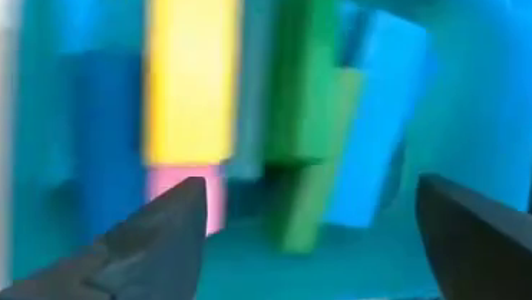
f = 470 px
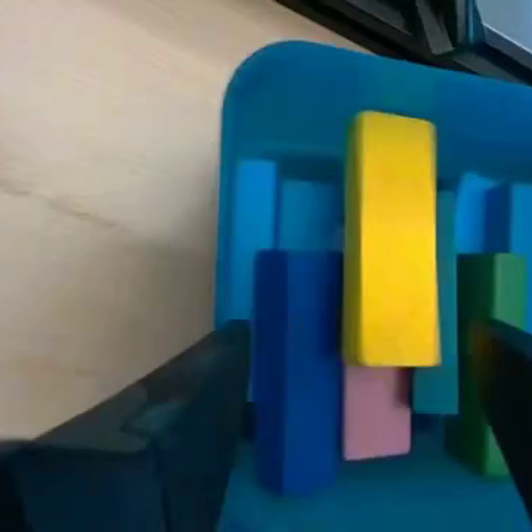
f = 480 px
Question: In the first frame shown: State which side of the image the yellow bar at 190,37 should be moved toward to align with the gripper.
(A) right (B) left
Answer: A

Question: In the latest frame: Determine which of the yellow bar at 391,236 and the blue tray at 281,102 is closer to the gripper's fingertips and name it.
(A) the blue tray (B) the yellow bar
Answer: B

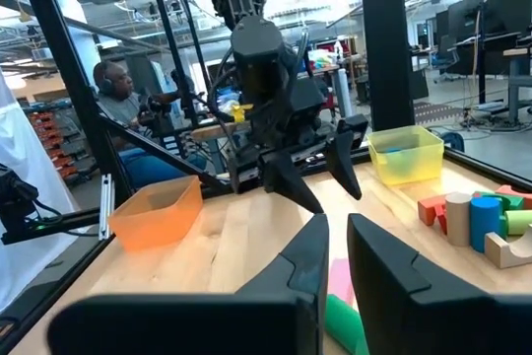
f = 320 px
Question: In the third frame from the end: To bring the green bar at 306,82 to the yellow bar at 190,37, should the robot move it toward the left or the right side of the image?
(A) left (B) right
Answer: A

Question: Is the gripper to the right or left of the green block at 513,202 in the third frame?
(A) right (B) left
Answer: B

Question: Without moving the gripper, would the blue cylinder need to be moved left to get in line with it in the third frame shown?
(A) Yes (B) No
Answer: A

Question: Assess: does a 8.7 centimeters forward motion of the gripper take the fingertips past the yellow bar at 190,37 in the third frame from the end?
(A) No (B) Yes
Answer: B

